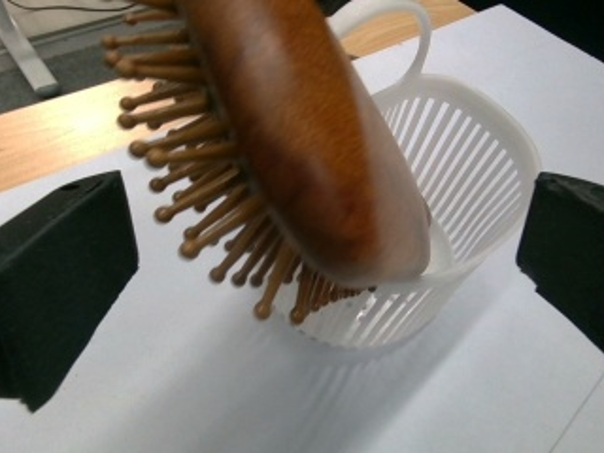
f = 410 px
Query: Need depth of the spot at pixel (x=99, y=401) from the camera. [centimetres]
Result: 19.0 centimetres.
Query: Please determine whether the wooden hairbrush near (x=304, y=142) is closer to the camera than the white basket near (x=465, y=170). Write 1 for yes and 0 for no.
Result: 1
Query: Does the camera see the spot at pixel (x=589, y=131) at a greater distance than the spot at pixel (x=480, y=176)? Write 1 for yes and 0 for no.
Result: 1
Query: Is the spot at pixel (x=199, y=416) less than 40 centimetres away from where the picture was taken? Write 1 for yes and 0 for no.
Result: 1
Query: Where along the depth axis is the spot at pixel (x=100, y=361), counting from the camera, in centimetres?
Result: 20.1 centimetres.
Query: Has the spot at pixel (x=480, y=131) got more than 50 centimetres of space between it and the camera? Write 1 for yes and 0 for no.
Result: 0
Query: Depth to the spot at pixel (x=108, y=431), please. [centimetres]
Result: 18.4 centimetres.
